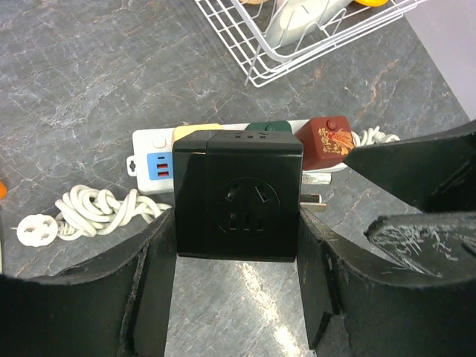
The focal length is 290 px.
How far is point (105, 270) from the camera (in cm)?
7.6
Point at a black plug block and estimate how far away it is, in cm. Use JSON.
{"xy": [236, 178], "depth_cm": 12.9}
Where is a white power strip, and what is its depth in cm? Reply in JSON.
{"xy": [151, 143], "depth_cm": 35.9}
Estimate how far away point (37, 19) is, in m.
0.388
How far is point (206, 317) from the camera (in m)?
0.358
